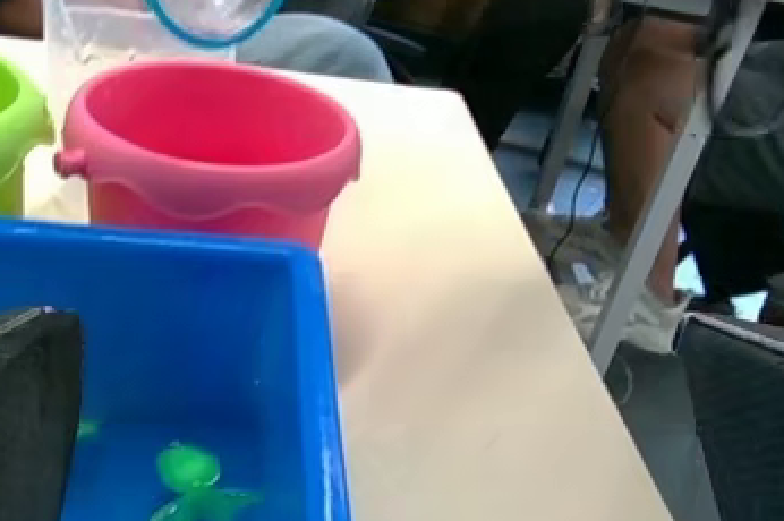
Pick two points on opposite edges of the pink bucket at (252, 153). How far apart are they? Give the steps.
Real size ≈ 11.1 cm
Endpoints: (65, 132), (358, 165)
Size in the image = √((358 − 65)² + (165 − 132)²) = 295 px
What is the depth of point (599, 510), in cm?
34.9
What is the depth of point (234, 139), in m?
0.393
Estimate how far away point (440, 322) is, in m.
0.439
